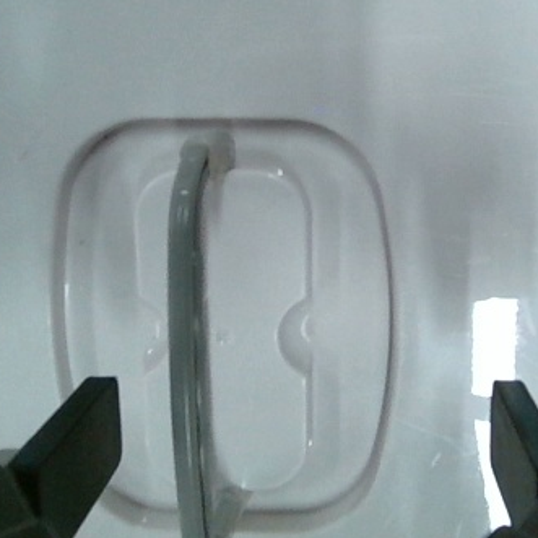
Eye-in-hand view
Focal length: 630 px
the thin handle at x=212, y=503 along-axis offset from the gripper tips = 20 millimetres
left or right from the jaws to the thin handle at x=212, y=503 = left
Vertical fingertip aim correction toward the thin handle at x=212, y=503 (wrist cam) = down
